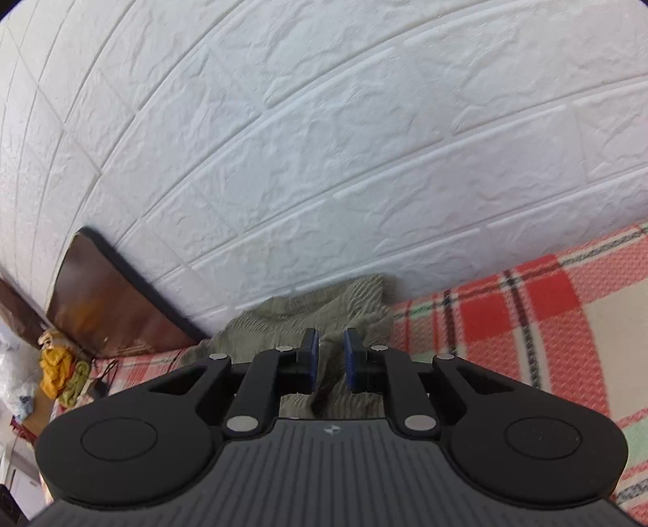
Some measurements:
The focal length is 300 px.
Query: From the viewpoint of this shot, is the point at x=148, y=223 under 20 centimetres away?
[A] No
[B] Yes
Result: A
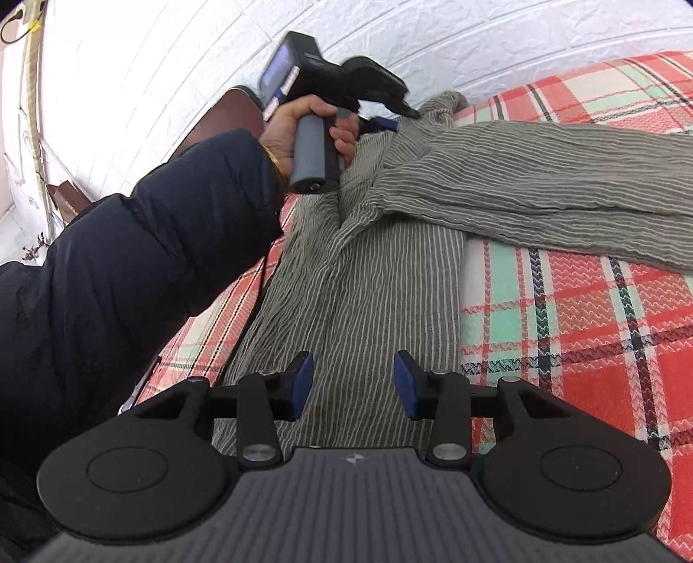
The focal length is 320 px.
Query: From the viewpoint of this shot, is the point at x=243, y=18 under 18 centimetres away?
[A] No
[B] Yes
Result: A
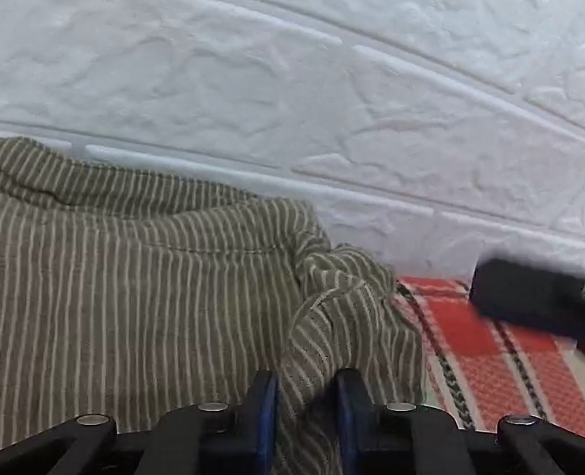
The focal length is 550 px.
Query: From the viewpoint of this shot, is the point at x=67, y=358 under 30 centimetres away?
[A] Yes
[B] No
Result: A
